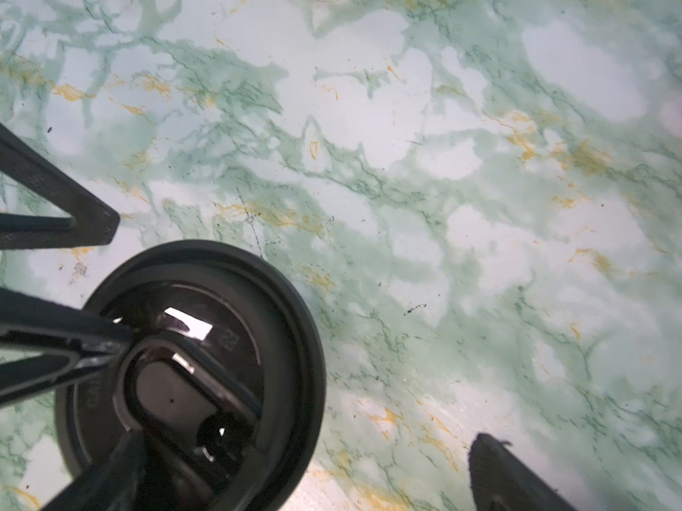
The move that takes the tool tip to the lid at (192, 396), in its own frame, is 3 cm to the left, 1 cm up and 1 cm forward.
